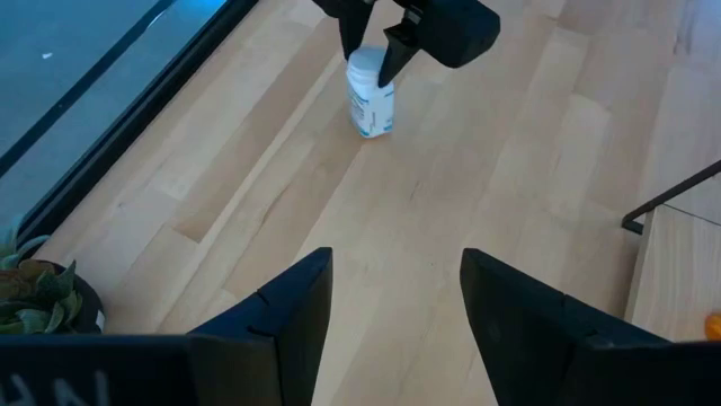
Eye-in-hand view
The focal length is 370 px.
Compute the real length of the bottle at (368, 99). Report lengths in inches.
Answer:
3.8in.
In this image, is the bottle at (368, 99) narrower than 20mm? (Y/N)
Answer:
N.
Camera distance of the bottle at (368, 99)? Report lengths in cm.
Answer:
36.3cm.
